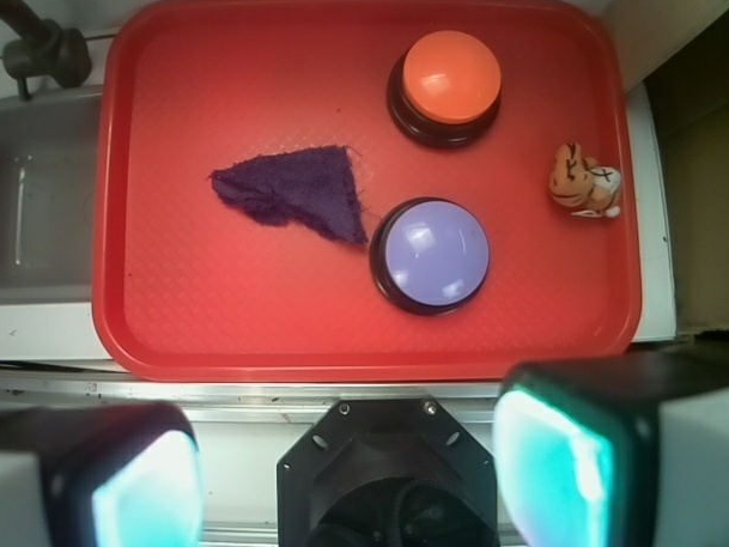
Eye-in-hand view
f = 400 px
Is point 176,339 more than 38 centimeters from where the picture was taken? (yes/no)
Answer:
No.
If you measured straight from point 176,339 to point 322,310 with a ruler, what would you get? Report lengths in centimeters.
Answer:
11.2 centimeters.
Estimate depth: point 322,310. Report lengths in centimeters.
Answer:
29.4 centimeters.
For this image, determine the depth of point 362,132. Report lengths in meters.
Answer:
0.307 meters.
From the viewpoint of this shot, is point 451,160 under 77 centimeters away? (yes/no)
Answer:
Yes.
